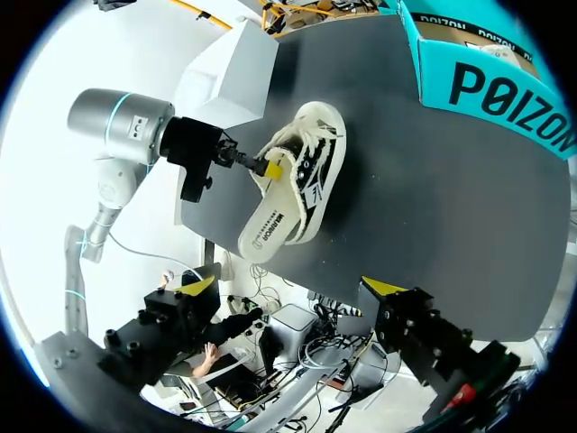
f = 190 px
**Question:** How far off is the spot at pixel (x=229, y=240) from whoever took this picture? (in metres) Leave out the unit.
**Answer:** 0.493

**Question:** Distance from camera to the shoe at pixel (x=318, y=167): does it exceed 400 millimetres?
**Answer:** No

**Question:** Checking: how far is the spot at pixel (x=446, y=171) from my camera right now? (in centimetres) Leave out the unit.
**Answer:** 21.3

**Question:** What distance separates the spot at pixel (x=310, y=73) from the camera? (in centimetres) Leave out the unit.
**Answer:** 34.8

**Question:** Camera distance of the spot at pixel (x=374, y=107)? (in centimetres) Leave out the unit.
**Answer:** 27.5

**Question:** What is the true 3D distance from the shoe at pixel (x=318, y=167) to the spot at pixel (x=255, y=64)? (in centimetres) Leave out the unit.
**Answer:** 34.7

